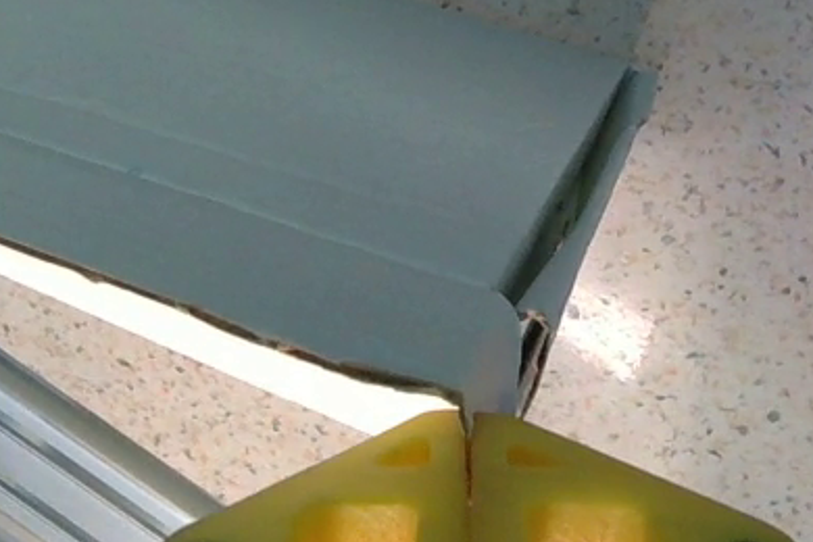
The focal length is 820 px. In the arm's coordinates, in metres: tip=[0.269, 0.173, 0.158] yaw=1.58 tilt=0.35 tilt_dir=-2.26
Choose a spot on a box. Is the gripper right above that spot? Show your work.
Box: at (324, 186)
Where the gripper would land: (501, 392)
Offset right in the picture ~ -0.033 m
Offset up in the picture ~ 0.020 m
Picture right, in the arm's axes = (cos(yaw), sin(yaw)) = (cos(1.58), sin(1.58)) = (-0.009, 1.000)
Picture up, in the arm's axes = (-sin(yaw), cos(yaw)) = (-1.000, -0.009)
Move = offset right * picture right + offset up * picture up = -0.033 * (-0.009, 1.000) + 0.020 * (-1.000, -0.009) = (-0.020, -0.033) m
New position = tip + move = (0.269, 0.173) + (-0.020, -0.033) = (0.249, 0.140) m
Distance to move = sqrt((-0.020)**2 + (-0.033)**2) = 0.039 m
Lined up (within 0.02 m)? 0.039 >= 0.02, so no
